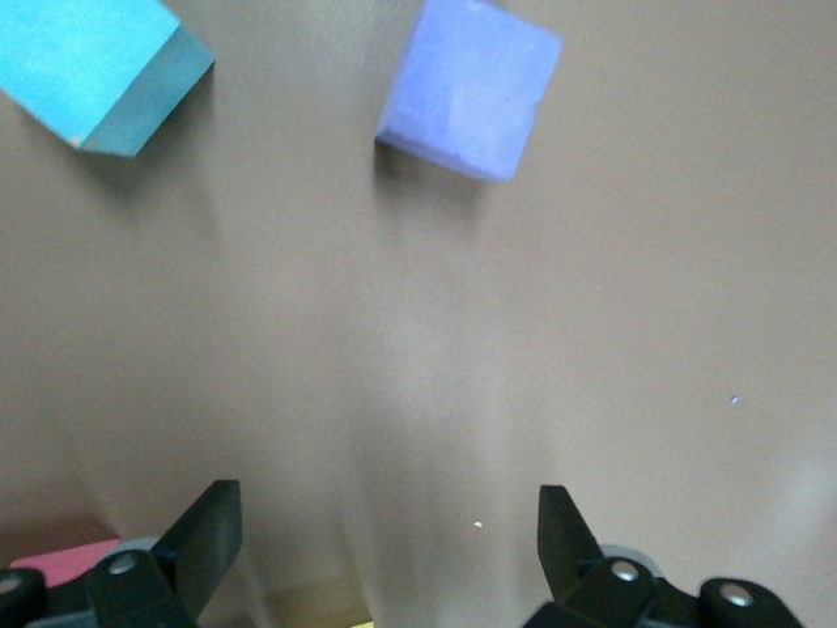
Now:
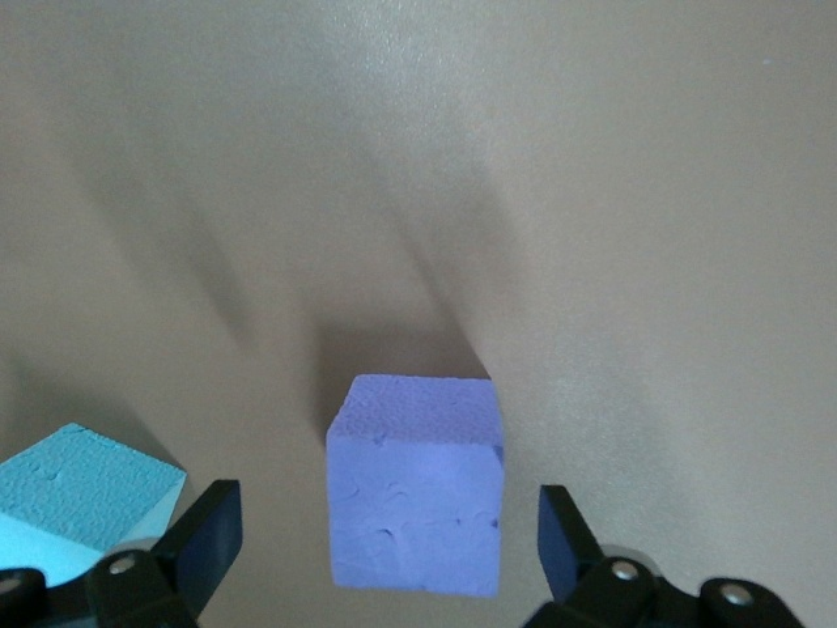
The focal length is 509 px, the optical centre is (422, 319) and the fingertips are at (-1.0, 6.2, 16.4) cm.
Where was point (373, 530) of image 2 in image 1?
[438, 88]
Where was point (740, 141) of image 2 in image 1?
out of view
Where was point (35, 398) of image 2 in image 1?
out of view
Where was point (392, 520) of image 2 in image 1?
[457, 82]
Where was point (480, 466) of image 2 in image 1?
[542, 51]
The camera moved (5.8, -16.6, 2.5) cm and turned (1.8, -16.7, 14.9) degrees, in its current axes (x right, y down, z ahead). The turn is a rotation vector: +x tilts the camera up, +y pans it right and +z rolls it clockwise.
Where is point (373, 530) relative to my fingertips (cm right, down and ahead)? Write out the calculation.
Same point in image 1: (438, 88)
Lens distortion: small
Without the rotation = (438, 88) rotated by (-1.8, 16.7, -14.9) degrees = (528, 83)
Shift in y = 83 - 530 = -447 px
Pixels from centre = 83 - 319 = -236 px
Depth = (focal length × move down - pixels from centre × move ahead) / shift = (509 × (-16.6) - (-236) × 2.5) / (-447) = (-8449.4 - (-590)) / (-447) = -7859.4 / (-447) = 17.6 cm
Right of the camera = (x - centre x) × depth / focal length = (373 - 422) × 17.6 / 509 = -1.7 cm
Down from the camera = (y - centre y) × depth / focal length = (530 - 319) × 17.6 / 509 = 7.3 cm
Offset = (right, down, depth) - fingertips = (-1.7, 7.3, 17.6) - (-1.0, 6.2, 16.4) = (-0.7, 1.1, 1.2) cm
Between the fingers? maybe
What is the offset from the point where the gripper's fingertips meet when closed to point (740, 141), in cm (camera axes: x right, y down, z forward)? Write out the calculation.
Same point in image 1: out of view, so can't triangulate
Depth ≈ 19.2 cm
Right of the camera ≈ 12.2 cm
Down from the camera ≈ -6.8 cm
Offset = (right, down, depth) - fingertips = (12.2, -6.8, 19.2) - (-1.0, 6.2, 16.4) = (13.2, -13.0, 2.8) cm
Between the fingers? no
